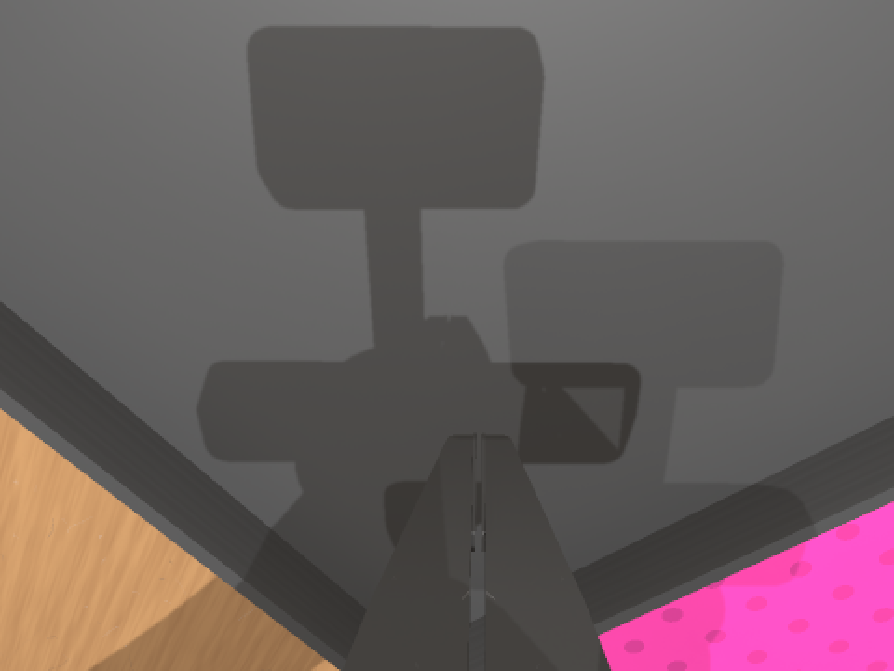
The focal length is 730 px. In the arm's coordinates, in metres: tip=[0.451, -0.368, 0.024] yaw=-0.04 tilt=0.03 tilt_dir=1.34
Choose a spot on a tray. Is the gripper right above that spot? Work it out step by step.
Tray: at (492, 261)
Going straight down, the gripper lands at: (478, 229)
Gap right in the image ≈ 0.004 m
Gap up in the image ≈ -0.011 m
Image right, in the arm's axes = (cos(yaw), sin(yaw)) = (cos(-0.04), sin(-0.04)) = (0.999, -0.040)
Image up, in the arm's axes = (-sin(yaw), cos(yaw)) = (0.040, 0.999)
Move = gap right × image right + gap up × image up = 0.004 × (0.999, -0.040) + (-0.011) × (0.040, 0.999) = (0.004, -0.011) m
Goal = tip + move = (0.451, -0.368) + (0.004, -0.011) = (0.455, -0.379) m
Length of the move = √(0.004² + (-0.011)²) = 0.012 m
Lined up (within 0.02 m)? 0.012 < 0.02, so yes
